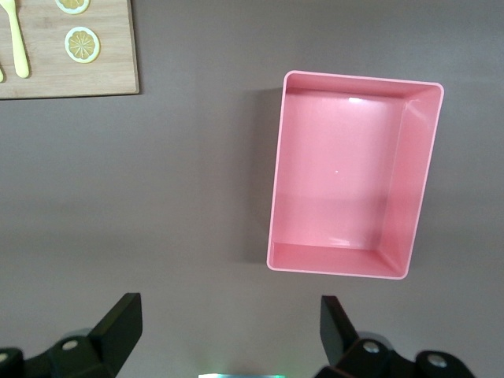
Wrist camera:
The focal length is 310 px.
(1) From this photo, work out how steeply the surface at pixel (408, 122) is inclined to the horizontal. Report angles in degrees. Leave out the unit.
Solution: 86
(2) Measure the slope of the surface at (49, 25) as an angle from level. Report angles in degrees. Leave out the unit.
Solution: 0
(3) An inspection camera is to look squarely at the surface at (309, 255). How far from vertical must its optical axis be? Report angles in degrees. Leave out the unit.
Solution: 88
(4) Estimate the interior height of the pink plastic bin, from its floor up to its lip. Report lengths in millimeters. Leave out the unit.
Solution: 97
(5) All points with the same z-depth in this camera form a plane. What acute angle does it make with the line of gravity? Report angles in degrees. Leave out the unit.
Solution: 78
